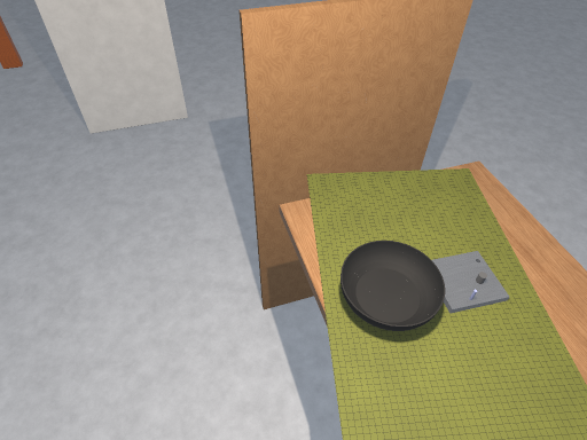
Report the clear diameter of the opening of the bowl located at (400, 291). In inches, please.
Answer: 6.8 inches
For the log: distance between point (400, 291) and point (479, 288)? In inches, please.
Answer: 5.6 inches
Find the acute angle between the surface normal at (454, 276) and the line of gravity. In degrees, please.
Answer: 0°
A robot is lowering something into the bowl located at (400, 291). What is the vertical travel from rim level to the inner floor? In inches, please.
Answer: 1.8 inches
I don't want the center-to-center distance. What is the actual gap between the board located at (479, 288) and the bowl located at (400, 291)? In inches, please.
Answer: 0.7 inches
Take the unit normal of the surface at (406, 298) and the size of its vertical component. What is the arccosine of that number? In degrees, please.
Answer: 0°
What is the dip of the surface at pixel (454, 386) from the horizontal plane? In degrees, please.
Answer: 0°
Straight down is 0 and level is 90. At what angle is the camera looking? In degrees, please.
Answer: 43°
